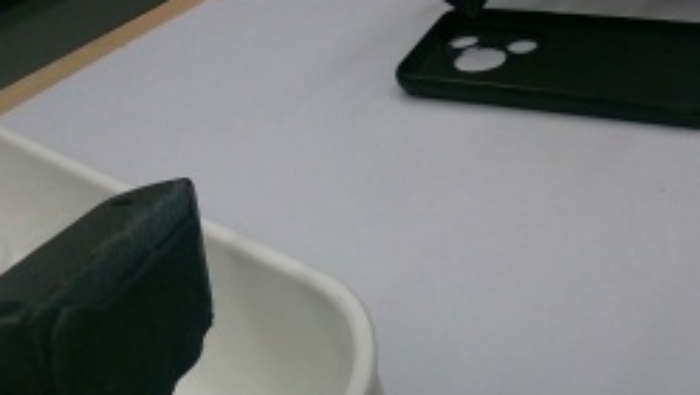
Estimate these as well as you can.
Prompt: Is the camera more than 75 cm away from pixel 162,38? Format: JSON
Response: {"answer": false}

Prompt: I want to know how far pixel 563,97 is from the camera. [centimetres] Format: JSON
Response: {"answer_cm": 27.9}

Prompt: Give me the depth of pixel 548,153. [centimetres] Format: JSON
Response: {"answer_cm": 26.3}

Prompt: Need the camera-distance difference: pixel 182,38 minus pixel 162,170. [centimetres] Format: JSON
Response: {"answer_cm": 13.8}

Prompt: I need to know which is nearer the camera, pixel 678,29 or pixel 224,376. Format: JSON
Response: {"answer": "pixel 224,376"}

